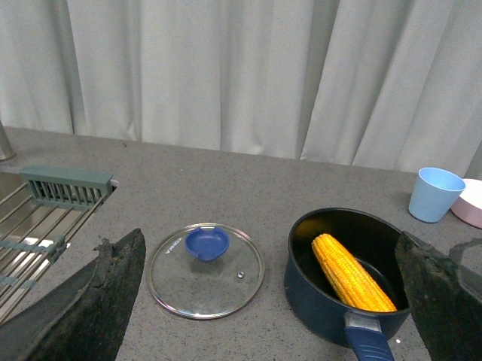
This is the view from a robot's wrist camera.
Q1. Would panning the wrist camera slightly right bring the corn at (357, 289) nearer the image centre?
A1. Yes

Q2. By the rule that equal-sized things look smaller with distance, which of two equal-sized objects at these positions would seem largest, the cup at (439, 187) or the corn at (357, 289)?
A2. The corn

Q3. To drop the cup at (439, 187) out of the shot soonest, which way should the camera pan, right or left?
A3. Left

Q4. If something were placed exactly halfway between the cup at (439, 187) and the corn at (357, 289), would it appear to the left of the cup at (439, 187)?
A4. Yes

Q5. If the camera fired its flash, would the corn at (357, 289) catch more of that light than the cup at (439, 187)?
A5. Yes

